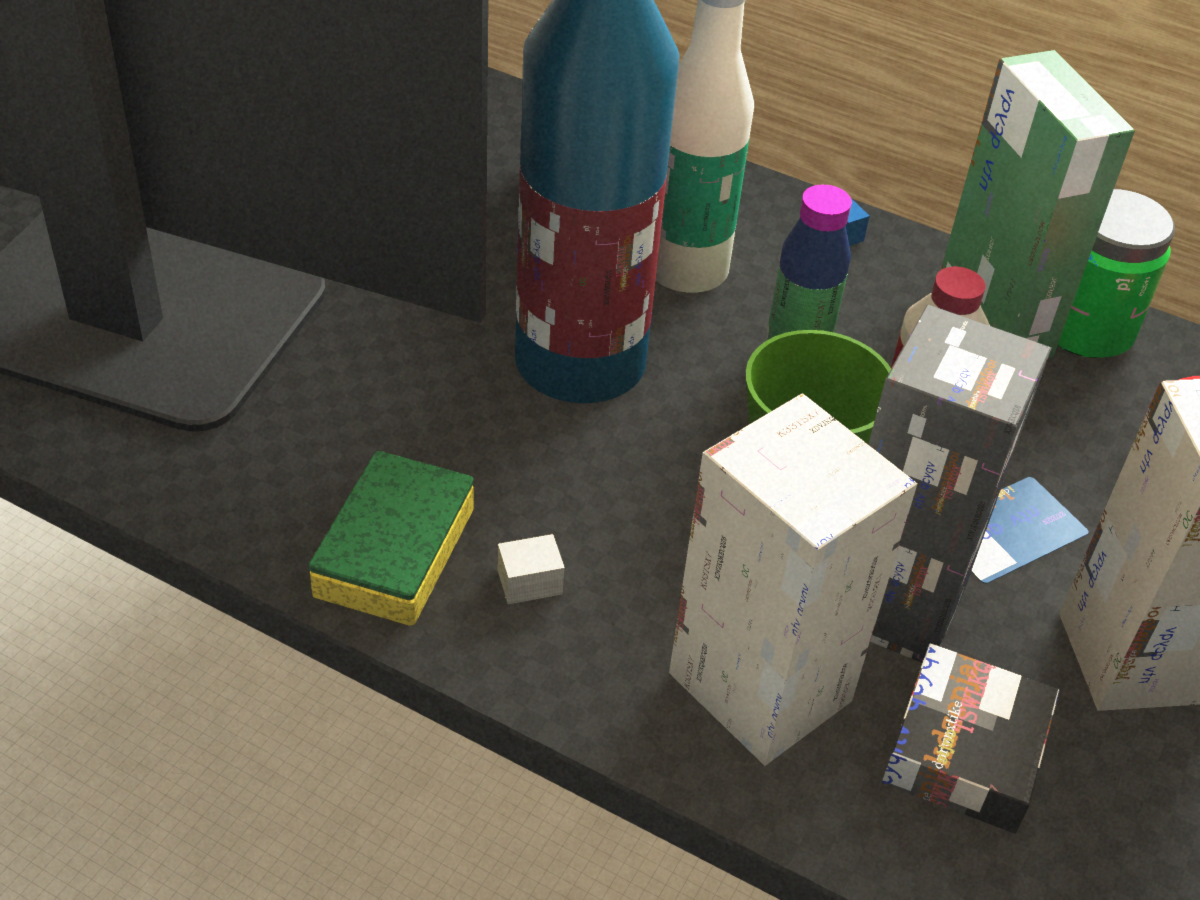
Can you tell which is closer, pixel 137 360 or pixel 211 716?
pixel 137 360

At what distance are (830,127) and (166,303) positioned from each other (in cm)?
73.4

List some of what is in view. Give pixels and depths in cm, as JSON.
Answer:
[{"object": "box", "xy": [972, 738], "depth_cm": 81.4}]

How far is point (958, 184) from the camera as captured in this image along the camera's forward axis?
1488mm

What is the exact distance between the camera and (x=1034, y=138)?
96.9 centimetres

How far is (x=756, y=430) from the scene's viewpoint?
75.1 cm

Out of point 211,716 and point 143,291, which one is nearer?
point 143,291

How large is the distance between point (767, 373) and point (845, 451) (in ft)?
0.72

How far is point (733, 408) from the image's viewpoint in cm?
101.8

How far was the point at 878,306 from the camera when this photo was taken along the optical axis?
1.10 m

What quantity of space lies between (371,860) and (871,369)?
97.2 cm

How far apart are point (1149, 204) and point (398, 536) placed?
0.54 m

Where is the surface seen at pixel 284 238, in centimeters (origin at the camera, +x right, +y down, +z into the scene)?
(-19.1, -12.8, 94.4)

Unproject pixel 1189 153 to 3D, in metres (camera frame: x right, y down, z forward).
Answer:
(0.512, -0.257, 1.354)

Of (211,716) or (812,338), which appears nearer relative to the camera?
(812,338)

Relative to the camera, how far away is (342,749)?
177.6 centimetres

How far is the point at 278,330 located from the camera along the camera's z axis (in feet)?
3.38

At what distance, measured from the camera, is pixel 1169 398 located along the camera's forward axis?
770mm
